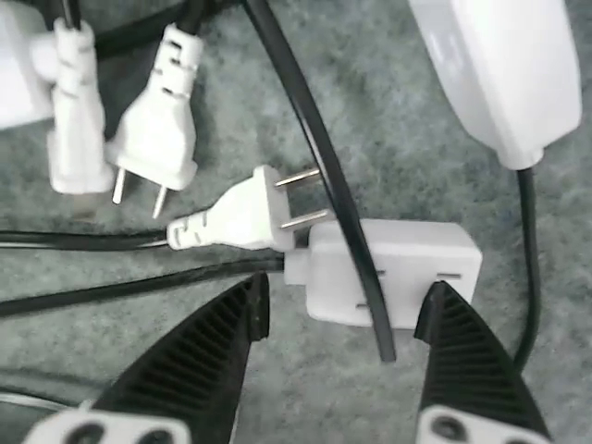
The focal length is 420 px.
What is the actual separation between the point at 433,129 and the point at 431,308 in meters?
0.051

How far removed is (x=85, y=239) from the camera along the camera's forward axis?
137 millimetres

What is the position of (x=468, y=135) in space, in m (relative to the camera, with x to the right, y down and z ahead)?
(0.048, -0.026, 0.123)

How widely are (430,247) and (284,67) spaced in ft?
0.211

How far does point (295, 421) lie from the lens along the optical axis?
17.3 centimetres

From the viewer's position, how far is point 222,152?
126mm

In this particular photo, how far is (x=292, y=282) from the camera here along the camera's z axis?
141 mm

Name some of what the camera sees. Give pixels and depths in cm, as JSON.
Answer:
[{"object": "larger white block", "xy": [499, 66], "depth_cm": 9.0}, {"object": "white outlet block", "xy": [393, 274], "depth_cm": 12.5}, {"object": "two-prong plug", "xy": [240, 217], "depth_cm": 12.2}]

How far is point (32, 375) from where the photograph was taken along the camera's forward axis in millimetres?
166

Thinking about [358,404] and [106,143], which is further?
[358,404]

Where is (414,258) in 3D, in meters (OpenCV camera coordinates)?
(0.033, 0.011, 0.122)

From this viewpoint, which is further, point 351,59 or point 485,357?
point 351,59

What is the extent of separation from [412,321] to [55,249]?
0.119m

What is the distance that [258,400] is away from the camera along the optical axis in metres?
0.169

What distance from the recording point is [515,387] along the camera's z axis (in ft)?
0.277

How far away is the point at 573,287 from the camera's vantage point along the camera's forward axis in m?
0.144

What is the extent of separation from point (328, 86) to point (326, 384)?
0.112 metres

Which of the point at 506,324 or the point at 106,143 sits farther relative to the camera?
the point at 506,324
